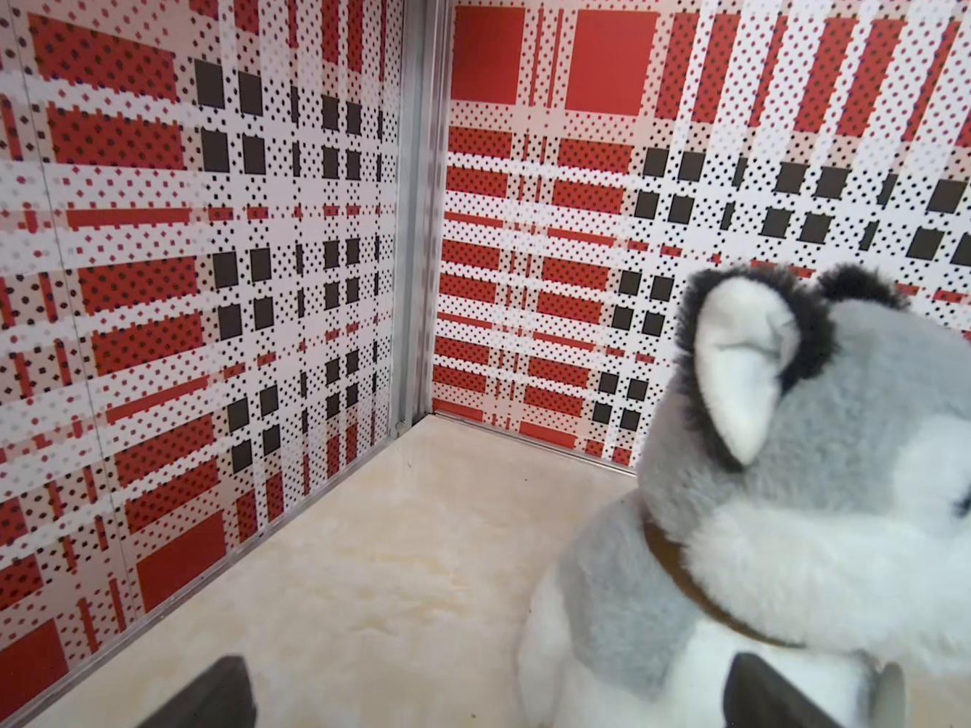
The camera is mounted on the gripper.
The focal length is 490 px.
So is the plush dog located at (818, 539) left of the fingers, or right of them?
right
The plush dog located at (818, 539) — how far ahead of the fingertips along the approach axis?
4.3 cm
